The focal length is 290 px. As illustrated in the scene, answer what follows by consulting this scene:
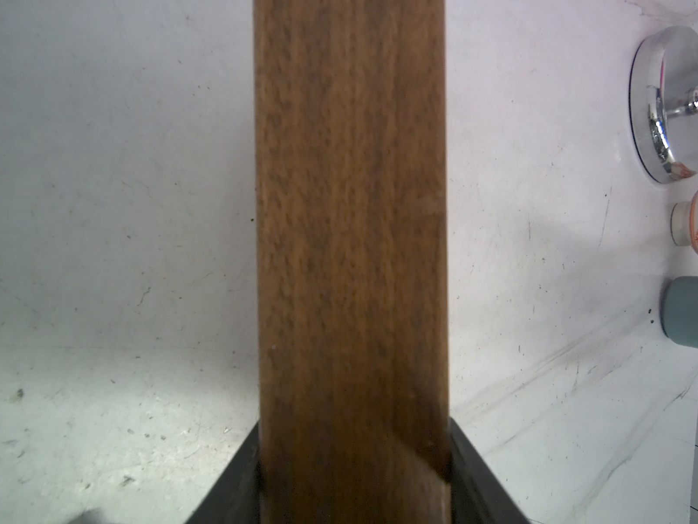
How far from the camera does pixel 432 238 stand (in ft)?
0.24

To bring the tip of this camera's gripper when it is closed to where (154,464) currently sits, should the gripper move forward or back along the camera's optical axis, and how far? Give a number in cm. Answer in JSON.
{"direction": "forward", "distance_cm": 2.9}

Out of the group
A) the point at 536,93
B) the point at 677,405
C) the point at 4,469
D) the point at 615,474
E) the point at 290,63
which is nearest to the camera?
the point at 290,63

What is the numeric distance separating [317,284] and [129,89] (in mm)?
117

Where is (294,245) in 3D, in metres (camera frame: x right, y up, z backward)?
(-0.012, 0.003, -0.066)

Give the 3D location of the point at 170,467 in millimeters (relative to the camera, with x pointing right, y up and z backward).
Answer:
(-76, -82, -126)

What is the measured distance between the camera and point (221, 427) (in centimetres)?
13.4

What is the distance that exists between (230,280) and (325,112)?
93 mm

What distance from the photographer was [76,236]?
11.2 cm

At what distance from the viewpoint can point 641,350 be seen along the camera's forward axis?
12.12 inches

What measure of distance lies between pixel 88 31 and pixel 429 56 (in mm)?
129

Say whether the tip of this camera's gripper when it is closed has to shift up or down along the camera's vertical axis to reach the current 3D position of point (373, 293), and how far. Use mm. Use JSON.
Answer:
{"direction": "up", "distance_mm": 44}

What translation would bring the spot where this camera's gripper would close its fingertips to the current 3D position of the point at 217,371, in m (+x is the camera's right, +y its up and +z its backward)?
(-0.061, 0.004, -0.038)

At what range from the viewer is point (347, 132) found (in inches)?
2.66

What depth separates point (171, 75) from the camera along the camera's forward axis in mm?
124

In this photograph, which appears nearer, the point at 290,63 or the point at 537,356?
the point at 290,63

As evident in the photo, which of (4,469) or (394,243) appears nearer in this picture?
(394,243)

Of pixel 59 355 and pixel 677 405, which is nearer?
pixel 59 355

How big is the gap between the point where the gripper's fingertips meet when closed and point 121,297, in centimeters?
10.2

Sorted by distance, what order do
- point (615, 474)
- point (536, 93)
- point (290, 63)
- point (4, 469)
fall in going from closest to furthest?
point (290, 63) → point (4, 469) → point (536, 93) → point (615, 474)

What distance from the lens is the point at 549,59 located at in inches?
9.16

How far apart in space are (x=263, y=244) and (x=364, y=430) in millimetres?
46

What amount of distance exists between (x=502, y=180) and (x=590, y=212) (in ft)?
0.39

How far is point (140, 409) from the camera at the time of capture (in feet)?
0.40

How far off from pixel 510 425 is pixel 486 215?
14.8 centimetres

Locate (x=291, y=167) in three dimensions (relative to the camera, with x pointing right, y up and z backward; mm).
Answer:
(-13, 20, -66)

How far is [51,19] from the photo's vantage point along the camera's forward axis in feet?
0.35
